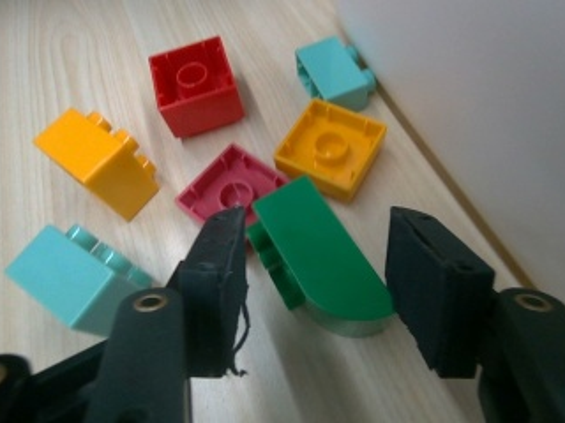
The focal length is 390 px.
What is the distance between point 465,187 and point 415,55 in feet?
0.153

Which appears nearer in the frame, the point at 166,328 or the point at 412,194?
the point at 166,328

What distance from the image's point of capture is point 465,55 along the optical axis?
10.2 centimetres

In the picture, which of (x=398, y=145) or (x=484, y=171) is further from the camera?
(x=398, y=145)

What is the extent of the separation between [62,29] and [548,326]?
0.255m

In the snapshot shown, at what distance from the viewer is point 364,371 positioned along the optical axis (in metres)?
0.120

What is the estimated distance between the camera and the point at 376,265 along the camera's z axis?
0.423 ft

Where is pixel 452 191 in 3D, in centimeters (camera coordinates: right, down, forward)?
(6.4, -0.8, 14.3)

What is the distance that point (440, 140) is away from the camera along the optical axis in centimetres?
13.0

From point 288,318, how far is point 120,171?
0.255 feet

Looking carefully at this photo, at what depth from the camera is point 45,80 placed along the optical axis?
0.196m

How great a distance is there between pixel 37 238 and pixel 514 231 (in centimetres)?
14.4

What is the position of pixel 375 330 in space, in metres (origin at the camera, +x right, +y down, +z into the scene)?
(0.029, 0.037, 0.118)

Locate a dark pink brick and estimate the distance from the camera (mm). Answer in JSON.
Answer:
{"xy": [230, 187], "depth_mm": 143}

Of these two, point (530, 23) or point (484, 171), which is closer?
point (530, 23)

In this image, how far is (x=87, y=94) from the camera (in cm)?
18.7

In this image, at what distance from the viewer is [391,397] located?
4.55 inches

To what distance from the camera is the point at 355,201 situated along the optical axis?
14.5 cm

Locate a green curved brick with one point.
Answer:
[316,256]
